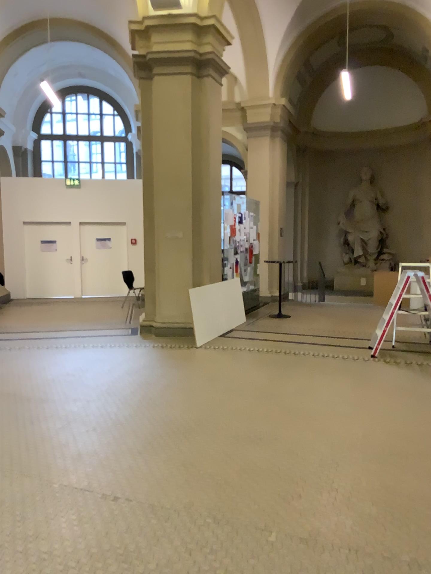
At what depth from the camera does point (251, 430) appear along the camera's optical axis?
3.72 metres

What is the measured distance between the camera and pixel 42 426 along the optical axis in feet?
12.5

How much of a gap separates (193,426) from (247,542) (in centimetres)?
148

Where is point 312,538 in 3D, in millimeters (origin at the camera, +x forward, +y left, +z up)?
(2398, -483, -1279)

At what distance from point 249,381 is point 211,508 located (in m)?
2.36

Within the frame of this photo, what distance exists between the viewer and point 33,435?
3.64 metres

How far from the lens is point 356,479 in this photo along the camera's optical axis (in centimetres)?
296

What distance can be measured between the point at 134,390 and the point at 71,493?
186cm

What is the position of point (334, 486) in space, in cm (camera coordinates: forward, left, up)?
(288, -72, -122)

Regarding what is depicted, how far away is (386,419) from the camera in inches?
155

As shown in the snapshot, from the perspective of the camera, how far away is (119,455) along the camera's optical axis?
3303 mm

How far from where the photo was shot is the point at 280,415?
4051 mm

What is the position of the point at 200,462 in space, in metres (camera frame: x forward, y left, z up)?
(3.19, 0.11, -1.19)

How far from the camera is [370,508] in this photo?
265 cm

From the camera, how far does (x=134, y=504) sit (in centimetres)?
269
